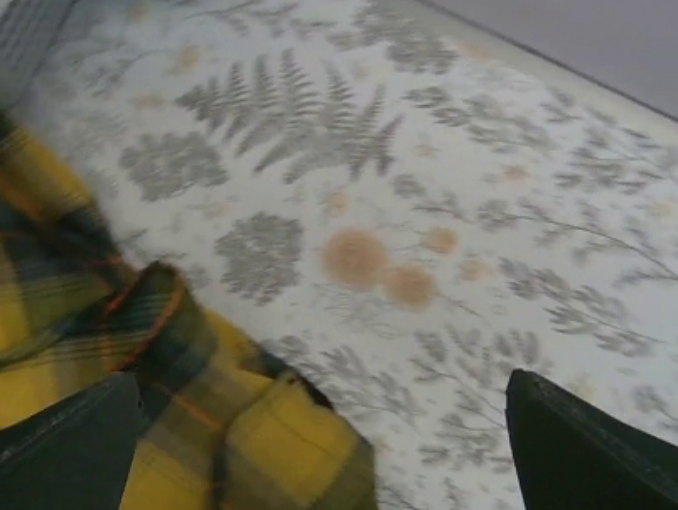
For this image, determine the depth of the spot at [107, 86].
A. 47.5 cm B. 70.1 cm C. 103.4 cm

A

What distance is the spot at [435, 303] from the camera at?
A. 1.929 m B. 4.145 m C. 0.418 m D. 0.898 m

C

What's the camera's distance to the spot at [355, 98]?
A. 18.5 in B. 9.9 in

A

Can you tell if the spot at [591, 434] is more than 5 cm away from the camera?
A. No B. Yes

B

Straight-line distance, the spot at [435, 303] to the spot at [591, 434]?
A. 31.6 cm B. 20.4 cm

A

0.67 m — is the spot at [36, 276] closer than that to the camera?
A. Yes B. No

A

